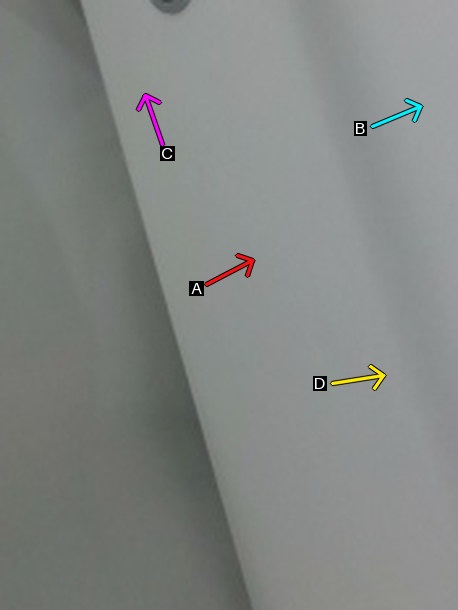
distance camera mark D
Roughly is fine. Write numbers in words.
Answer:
forty-seven centimetres
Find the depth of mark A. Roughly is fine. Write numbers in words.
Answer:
fifty-four centimetres
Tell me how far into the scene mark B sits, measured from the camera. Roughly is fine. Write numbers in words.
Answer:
forty-two centimetres
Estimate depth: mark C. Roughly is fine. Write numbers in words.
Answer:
sixty centimetres
